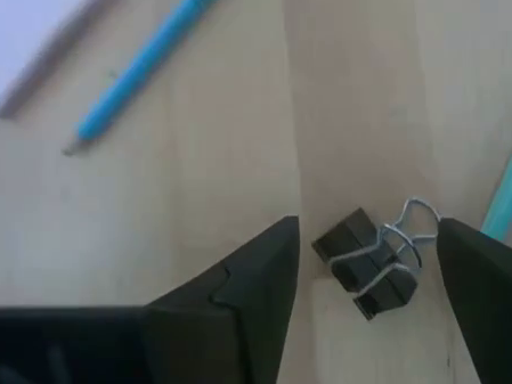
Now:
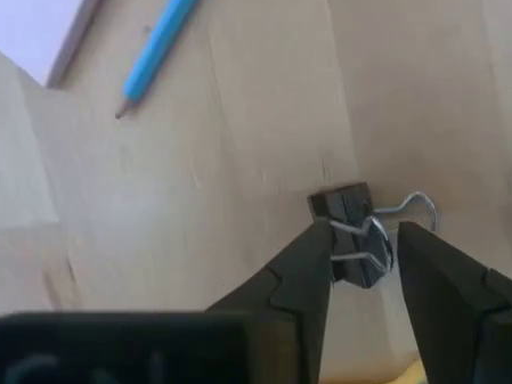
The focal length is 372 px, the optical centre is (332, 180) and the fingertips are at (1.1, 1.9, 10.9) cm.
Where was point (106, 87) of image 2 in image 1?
[60, 124]
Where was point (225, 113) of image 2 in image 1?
[178, 160]
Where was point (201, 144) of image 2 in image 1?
[149, 188]
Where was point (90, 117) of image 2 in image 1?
[36, 152]
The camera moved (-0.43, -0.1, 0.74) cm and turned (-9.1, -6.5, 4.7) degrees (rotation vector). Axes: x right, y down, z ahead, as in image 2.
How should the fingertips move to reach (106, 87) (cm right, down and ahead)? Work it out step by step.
Match in image 1: (60, 124)
Lens distortion: small
Without the rotation = (60, 124) rotated by (9.1, 6.5, -4.7) degrees = (107, 88)
Shift in x = 107 − 106 = 1 px, too small to triangulate
Depth by eye ≈ 14.8 cm
Right of the camera = (x − centre x) × depth / focal length = (106 − 332) × 14.8 / 372 = -9.0 cm
Down from the camera = (y − centre y) × depth / focal length = (87 − 180) × 14.8 / 372 = -3.7 cm
Offset = (right, down, depth) − fingertips = (-9.0, -3.7, 14.8) − (1.1, 1.9, 10.9) = (-10.1, -5.6, 3.9) cm
Would the fingertips close on that exact spot? no
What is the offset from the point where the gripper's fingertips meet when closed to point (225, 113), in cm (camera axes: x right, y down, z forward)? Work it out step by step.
Match in image 1: (178, 160)
Lens distortion: small
Without the rotation = (178, 160) rotated by (9.1, 6.5, -4.7) degrees = (220, 113)
Shift in x = 220 − 225 = -5 px, too small to triangulate
Depth by eye ≈ 13.6 cm
Right of the camera = (x − centre x) × depth / focal length = (225 − 332) × 13.6 / 372 = -3.9 cm
Down from the camera = (y − centre y) × depth / focal length = (113 − 180) × 13.6 / 372 = -2.4 cm
Offset = (right, down, depth) − fingertips = (-3.9, -2.4, 13.6) − (1.1, 1.9, 10.9) = (-5.0, -4.3, 2.7) cm
Would the fingertips close on that exact spot? no
